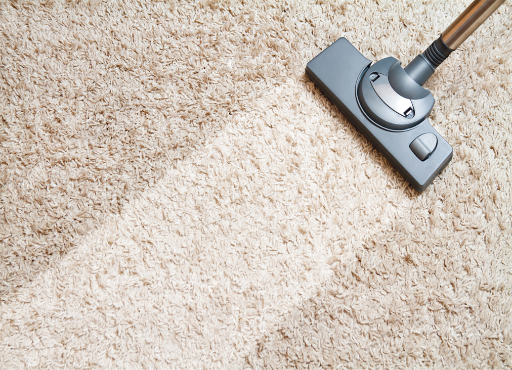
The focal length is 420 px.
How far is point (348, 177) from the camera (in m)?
0.67
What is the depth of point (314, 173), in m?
0.67
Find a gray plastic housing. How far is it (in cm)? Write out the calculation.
Location: (388, 141)
Opposite edges: (319, 54), (433, 178)
Span in the image = sqrt((433 - 319)^2 + (178 - 54)^2) = 168 px
True span: about 26.9 cm
Distance from the camera = focal length * true span / span in the image = 420 * 26.9 / 168 = 67.2 cm
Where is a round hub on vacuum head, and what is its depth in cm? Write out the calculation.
Location: (392, 96)
Opposite edges: (363, 73), (422, 120)
Span in the image = sqrt((422 - 363)^2 + (120 - 73)^2) = 75 px
True span: about 11.7 cm
Distance from the camera = focal length * true span / span in the image = 420 * 11.7 / 75 = 65.5 cm
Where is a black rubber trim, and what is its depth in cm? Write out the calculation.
Location: (437, 52)
Opposite edges: (429, 62), (444, 43)
Span in the image = sqrt((444 - 429)^2 + (62 - 43)^2) = 24 px
True span: about 3.5 cm
Distance from the camera = focal length * true span / span in the image = 420 * 3.5 / 24 = 61.2 cm
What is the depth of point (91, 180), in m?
0.67
